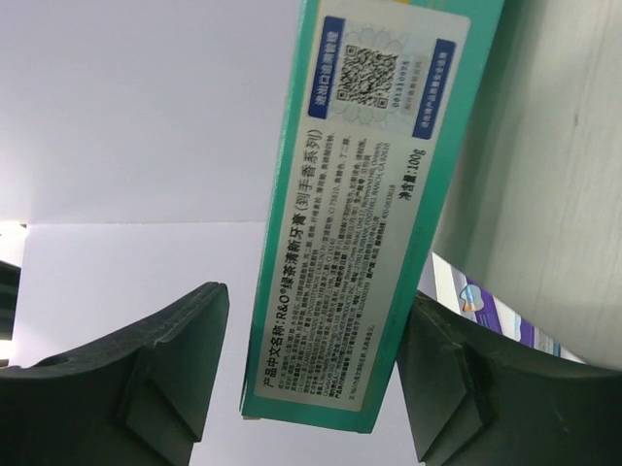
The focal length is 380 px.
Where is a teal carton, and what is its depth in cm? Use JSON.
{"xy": [387, 72], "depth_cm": 8.8}
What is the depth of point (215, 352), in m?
0.127
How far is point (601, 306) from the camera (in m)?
0.071
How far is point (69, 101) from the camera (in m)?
0.463
